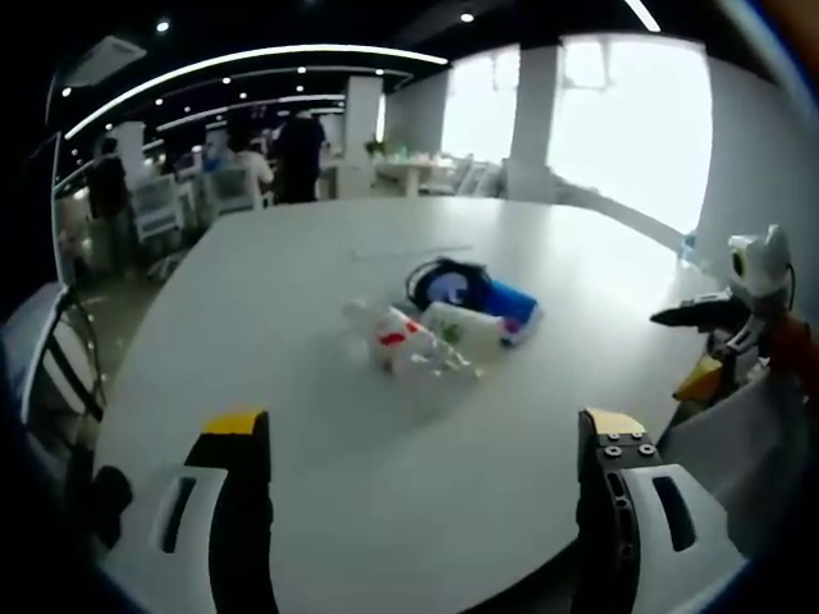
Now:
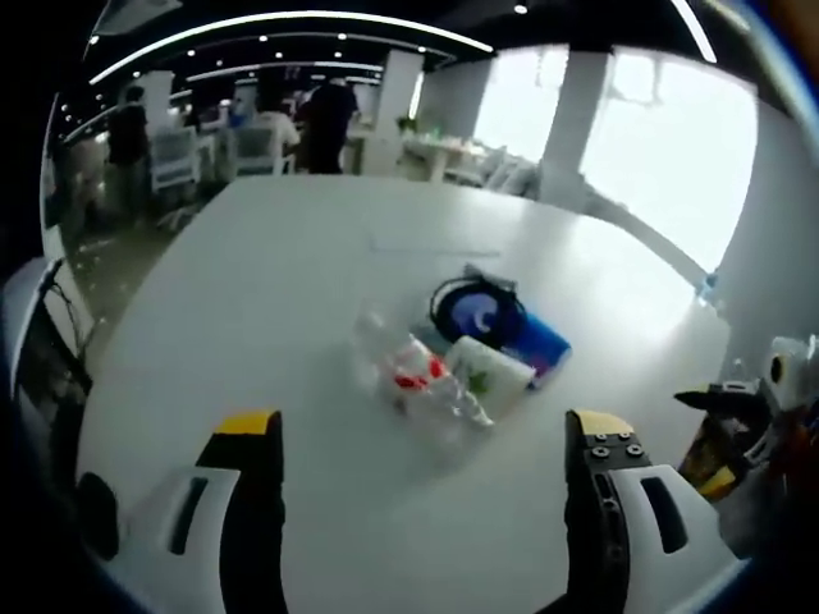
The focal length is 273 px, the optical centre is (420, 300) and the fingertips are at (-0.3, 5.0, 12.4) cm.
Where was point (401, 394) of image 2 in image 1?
[386, 355]
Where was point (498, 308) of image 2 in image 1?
[468, 284]
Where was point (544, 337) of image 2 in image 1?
[511, 298]
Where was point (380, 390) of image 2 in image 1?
[370, 360]
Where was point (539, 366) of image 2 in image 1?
[509, 321]
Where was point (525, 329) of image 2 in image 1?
[493, 294]
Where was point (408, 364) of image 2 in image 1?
[387, 327]
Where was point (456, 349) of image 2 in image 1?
[428, 311]
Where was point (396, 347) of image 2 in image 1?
[377, 317]
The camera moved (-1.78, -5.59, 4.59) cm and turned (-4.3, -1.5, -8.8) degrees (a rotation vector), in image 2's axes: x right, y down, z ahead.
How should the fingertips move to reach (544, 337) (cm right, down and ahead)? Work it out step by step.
Match in image 1: (511, 298)
Lens distortion: small
Corrected for the turn = (511, 298) rotated by (4.3, 1.5, 8.8) degrees = (520, 292)
Disparity in y = 292 - 337 = -45 px
Pixels from centre = 292 - 300 = -8 px
Depth = (focal length * move down - pixels from centre * move ahead) / disparity = (273 * (-5.59) - (-8) * 4.59) / (-45) = (-1526.07 - (-36.72)) / (-45) = -1489.35 / (-45) = 33.1 cm
Right of the camera: about 16.4 cm
Down from the camera: about 4.9 cm
Offset = (right, down, depth) - fingertips = (16.4, 4.9, 33.1) - (-0.3, 5.0, 12.4) = (16.7, -0.1, 20.7) cm
Between the fingers? no
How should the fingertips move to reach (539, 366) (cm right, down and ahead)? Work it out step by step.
Match in image 1: (509, 321)
Lens distortion: too large to triangulate
Depth: about 31.0 cm
Right of the camera: about 14.8 cm
Down from the camera: about 8.3 cm
Offset = (right, down, depth) - fingertips = (14.8, 8.3, 31.0) - (-0.3, 5.0, 12.4) = (15.1, 3.3, 18.6) cm
Between the fingers? no
